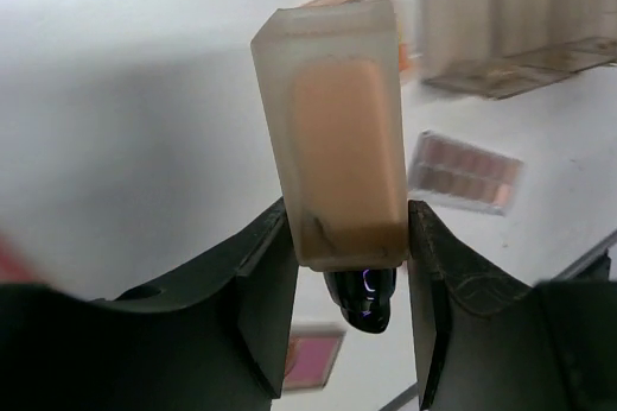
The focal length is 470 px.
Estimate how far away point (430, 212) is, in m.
0.129
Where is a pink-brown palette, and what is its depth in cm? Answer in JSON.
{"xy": [452, 174], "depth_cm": 36.8}
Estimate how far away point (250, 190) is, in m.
0.266
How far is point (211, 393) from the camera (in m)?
0.069
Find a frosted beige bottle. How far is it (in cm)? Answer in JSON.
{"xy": [325, 61], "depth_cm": 10.3}
